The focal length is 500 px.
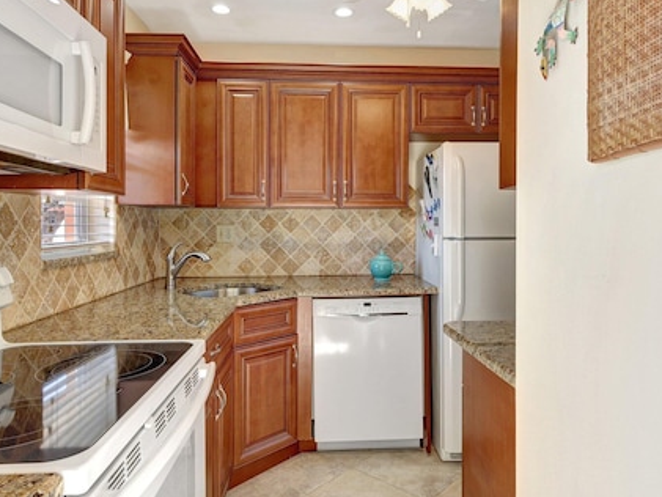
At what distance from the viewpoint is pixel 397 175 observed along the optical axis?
3035mm

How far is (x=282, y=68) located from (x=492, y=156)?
1.33 m

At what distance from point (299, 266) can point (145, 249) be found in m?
0.96

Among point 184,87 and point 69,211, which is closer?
point 69,211

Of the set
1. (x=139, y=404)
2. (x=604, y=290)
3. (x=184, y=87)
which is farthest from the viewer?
(x=184, y=87)

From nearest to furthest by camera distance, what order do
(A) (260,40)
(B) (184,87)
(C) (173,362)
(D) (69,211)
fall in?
(C) (173,362)
(D) (69,211)
(B) (184,87)
(A) (260,40)

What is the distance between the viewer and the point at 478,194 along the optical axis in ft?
8.58

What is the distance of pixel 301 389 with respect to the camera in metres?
2.78

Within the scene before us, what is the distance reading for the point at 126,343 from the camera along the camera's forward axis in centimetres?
157

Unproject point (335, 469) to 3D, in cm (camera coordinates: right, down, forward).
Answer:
(3, 115, 268)

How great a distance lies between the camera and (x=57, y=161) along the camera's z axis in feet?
3.76

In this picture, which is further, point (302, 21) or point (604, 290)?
point (302, 21)

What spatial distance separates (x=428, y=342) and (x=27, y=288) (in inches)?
78.2

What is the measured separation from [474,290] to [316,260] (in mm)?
1103

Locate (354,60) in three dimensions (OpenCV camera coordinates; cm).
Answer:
(16, -127, 326)

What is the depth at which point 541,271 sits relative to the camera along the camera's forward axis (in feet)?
3.44

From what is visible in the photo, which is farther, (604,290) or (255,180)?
(255,180)

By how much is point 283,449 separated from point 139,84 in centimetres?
206

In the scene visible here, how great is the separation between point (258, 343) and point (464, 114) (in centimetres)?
185

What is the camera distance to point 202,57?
321cm

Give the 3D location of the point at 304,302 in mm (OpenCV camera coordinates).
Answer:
(-144, 291, 2743)

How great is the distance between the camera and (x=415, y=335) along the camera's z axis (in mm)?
2792

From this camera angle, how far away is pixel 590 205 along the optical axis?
842mm
